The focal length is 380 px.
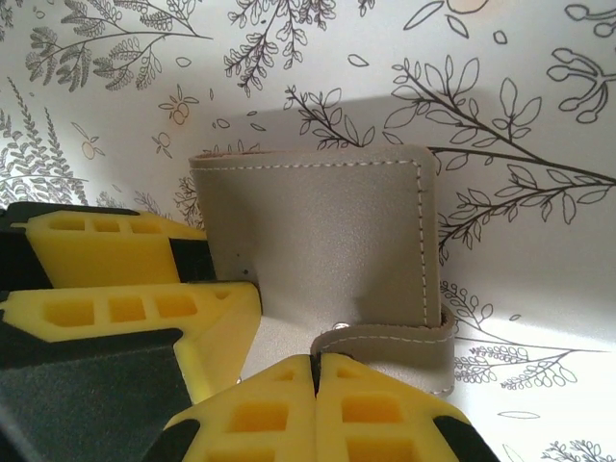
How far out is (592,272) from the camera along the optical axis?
0.086 meters

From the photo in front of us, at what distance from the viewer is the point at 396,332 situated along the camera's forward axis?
0.095 meters

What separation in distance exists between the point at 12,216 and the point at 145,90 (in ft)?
0.196

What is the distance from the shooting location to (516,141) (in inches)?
3.29

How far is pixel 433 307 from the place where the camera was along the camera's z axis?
0.090 meters

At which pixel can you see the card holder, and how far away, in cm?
(318,226), 9.7 cm

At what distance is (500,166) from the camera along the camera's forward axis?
0.286ft

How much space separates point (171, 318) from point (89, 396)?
0.023 metres

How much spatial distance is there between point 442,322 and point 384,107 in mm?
57

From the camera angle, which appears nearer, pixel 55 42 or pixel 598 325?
pixel 598 325

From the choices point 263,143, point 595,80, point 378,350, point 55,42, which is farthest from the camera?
point 55,42

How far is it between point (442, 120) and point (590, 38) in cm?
3.1

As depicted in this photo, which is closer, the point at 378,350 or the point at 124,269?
the point at 378,350

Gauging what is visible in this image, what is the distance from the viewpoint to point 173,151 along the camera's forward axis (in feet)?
0.458

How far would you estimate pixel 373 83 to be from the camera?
0.310 feet

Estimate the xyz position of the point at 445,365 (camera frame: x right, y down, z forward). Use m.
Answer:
(0.034, 0.034, 0.095)

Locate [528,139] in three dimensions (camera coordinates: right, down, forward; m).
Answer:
(0.048, -0.020, 0.082)

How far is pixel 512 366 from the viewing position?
0.104 m
